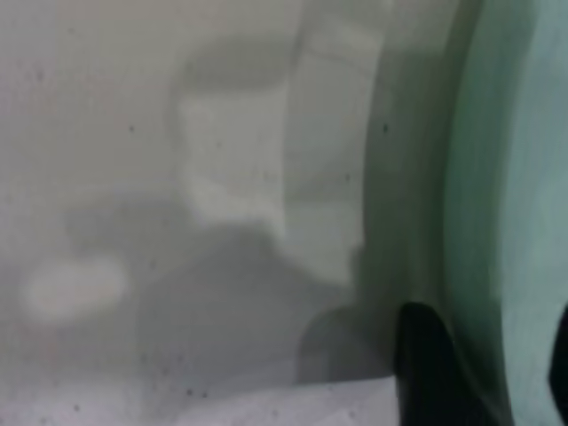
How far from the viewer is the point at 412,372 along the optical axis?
95mm

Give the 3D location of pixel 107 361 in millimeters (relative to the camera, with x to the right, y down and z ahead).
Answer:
(-33, 25, 98)

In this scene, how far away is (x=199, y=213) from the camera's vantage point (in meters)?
0.10

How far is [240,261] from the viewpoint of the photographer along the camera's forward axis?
0.10 metres

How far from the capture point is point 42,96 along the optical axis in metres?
0.09

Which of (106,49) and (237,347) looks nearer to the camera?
(106,49)

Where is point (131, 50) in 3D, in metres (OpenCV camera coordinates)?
(-0.026, -0.028, 0.090)

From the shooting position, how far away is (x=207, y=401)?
108 mm

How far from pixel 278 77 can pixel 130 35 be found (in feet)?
0.09

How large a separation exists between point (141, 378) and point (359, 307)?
4.8 cm

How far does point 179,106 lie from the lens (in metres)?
0.10

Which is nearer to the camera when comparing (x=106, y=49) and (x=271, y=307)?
(x=106, y=49)

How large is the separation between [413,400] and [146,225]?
0.05 metres

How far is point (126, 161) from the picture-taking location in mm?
93

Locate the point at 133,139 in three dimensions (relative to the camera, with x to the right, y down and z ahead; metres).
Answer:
(-0.026, -0.014, 0.092)

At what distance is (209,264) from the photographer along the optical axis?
0.10 meters

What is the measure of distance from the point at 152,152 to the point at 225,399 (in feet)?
0.17

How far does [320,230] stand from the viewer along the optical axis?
0.11 meters
